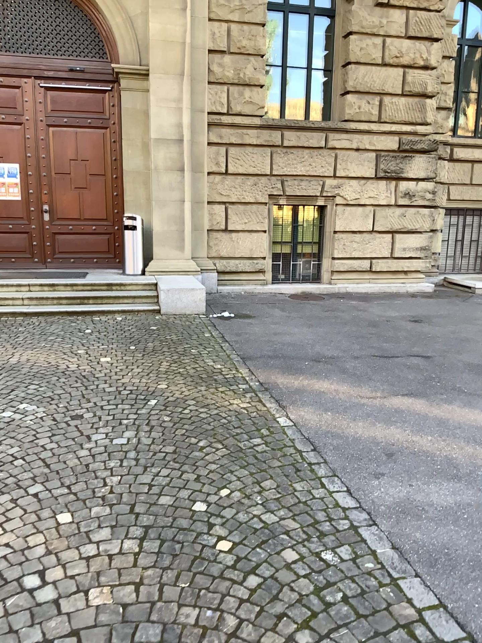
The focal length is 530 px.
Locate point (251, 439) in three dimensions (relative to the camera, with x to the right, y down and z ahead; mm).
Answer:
(79, 891, 3803)

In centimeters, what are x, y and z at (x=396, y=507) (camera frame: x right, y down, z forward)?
(87, 107, 297)

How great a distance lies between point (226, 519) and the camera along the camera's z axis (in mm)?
2842

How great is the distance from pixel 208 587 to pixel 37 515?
108 cm

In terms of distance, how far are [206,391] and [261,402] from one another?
0.52 m

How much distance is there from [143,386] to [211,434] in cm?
111

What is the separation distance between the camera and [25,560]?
2.50 metres

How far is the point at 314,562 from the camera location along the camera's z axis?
251 cm

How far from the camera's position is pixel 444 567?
249 centimetres

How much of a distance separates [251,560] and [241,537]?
0.60ft

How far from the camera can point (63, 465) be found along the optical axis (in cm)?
338

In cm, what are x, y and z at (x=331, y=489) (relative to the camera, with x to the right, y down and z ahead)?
(54, 104, 315)

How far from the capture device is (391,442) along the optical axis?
378cm

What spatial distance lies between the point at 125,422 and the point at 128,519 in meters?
1.27

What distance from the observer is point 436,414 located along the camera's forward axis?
427 cm

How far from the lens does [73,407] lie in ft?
14.0

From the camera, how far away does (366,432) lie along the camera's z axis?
155 inches
